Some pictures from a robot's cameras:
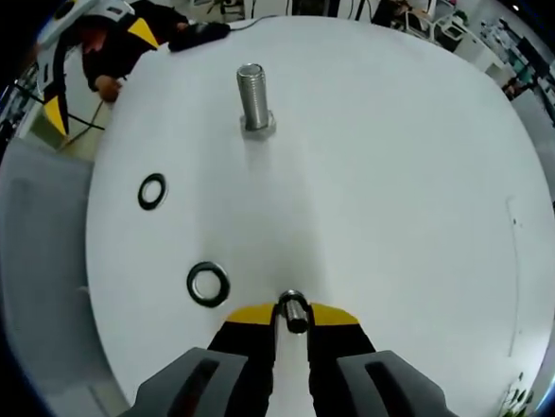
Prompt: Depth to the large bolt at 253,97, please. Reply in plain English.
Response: That's 13.0 cm.

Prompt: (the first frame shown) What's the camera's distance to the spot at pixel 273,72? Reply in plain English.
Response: 20.1 cm, roughly.

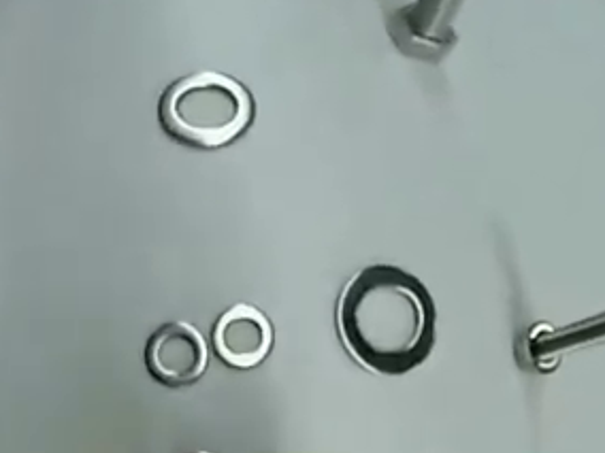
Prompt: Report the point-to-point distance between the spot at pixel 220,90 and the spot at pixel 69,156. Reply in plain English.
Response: My estimate is 6.3 cm.

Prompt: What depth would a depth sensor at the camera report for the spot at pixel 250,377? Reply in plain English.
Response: Close to 12.8 cm.

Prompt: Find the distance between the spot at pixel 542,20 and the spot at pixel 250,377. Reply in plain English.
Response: Looks like 29.8 cm.

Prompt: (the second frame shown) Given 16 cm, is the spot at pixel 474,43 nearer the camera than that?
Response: No

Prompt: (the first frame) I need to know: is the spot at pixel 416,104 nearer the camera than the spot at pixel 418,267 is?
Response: No

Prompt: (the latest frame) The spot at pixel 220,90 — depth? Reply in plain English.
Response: About 17.1 cm.

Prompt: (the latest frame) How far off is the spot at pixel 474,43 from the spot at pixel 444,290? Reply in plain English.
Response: The distance is about 14.6 cm.

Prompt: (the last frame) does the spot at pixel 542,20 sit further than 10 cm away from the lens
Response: Yes

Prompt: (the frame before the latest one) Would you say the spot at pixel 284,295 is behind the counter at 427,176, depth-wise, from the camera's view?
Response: No

